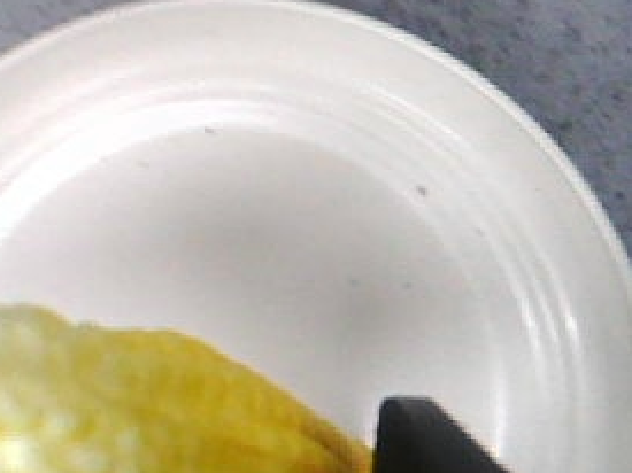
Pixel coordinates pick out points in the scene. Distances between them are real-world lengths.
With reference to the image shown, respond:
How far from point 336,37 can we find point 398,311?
69mm

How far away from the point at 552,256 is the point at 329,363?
5.9cm

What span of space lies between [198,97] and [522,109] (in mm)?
83

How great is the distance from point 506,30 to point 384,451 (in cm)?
20.9

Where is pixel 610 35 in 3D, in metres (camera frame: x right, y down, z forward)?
(0.074, -0.051, 0.299)

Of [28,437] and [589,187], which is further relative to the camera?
[589,187]

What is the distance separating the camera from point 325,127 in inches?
11.14

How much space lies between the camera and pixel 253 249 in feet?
0.937

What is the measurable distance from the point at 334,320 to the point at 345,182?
0.113 feet

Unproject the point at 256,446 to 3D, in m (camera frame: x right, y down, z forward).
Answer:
(-0.006, 0.019, 0.106)

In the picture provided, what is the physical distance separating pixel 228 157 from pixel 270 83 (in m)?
0.021

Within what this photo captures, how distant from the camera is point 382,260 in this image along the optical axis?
28.6 centimetres

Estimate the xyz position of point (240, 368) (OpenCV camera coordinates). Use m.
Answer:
(-0.008, 0.013, 0.116)

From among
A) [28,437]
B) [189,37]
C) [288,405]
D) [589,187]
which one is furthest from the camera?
[589,187]

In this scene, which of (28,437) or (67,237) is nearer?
(28,437)

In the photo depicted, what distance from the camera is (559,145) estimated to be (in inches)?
11.71

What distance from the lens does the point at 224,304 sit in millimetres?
285

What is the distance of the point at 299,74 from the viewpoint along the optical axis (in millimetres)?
278

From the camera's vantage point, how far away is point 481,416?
0.284m

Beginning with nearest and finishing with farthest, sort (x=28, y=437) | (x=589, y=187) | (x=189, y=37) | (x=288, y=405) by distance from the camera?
(x=28, y=437) < (x=288, y=405) < (x=189, y=37) < (x=589, y=187)

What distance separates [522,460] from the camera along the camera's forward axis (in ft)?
0.923

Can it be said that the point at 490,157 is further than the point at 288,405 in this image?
Yes

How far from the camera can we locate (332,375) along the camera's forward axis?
0.285 meters
